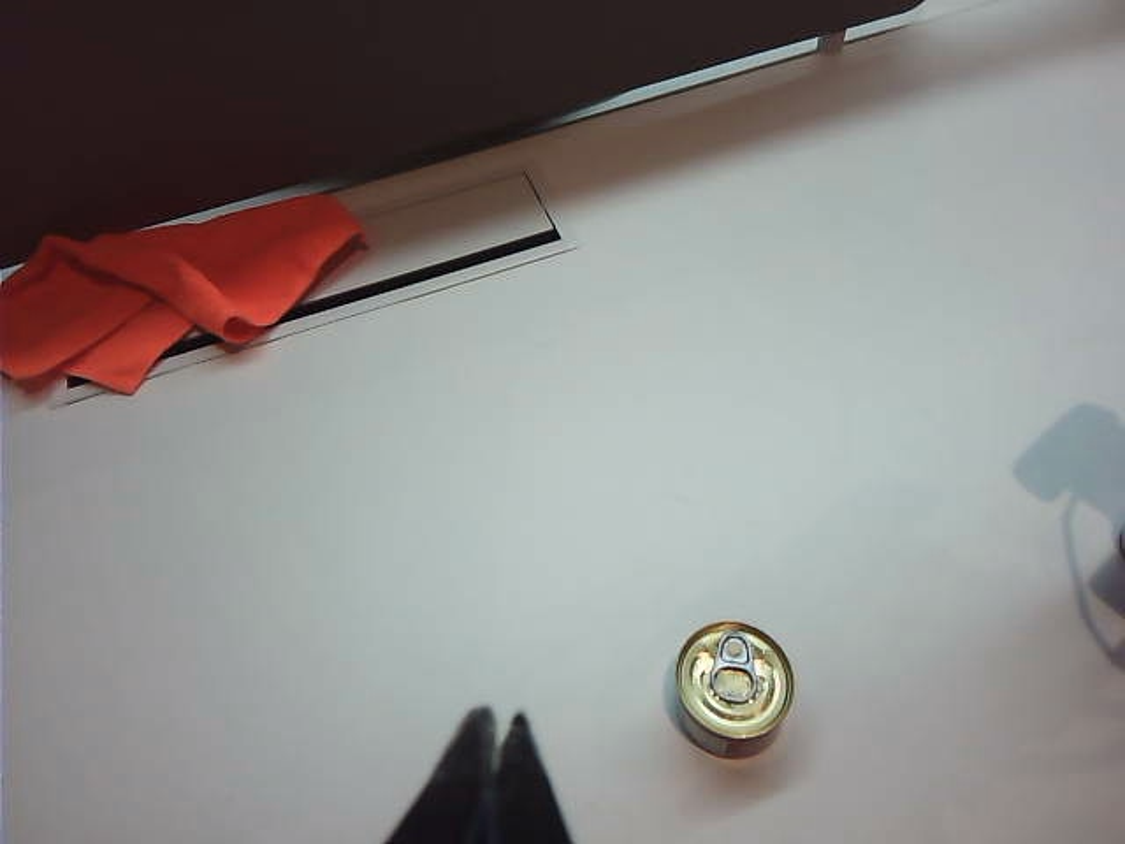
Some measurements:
**Question:** Checking: how far is the can at 732,669 from the orange cloth at 95,308? Measure in m.
**Answer:** About 0.542 m.

**Question:** More than 0.09 m wide: is that true of the can? (Y/N)
**Answer:** N.

**Question:** The can or the orange cloth: which one is nearer the camera?
**Answer:** The can.

